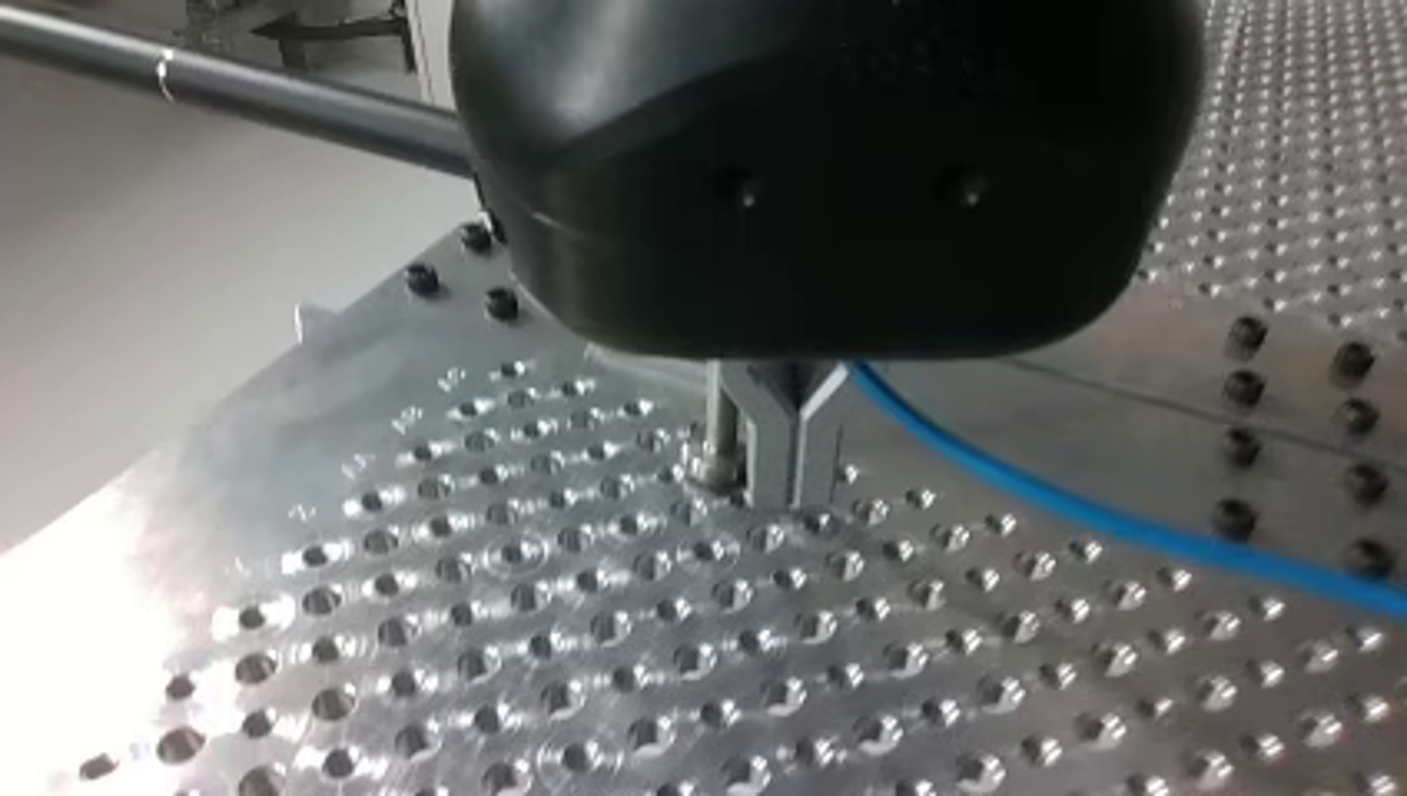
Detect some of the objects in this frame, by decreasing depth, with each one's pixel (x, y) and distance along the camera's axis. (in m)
1. black screw: [476, 233]; 0.338 m
2. black screw: [419, 276]; 0.317 m
3. black screw: [1249, 333]; 0.310 m
4. black screw: [499, 303]; 0.308 m
5. black screw: [1355, 359]; 0.301 m
6. black screw: [1242, 386]; 0.289 m
7. black screw: [1355, 416]; 0.283 m
8. black screw: [1239, 446]; 0.267 m
9. black screw: [1365, 482]; 0.259 m
10. black screw: [1232, 519]; 0.246 m
11. black screw: [1368, 558]; 0.238 m

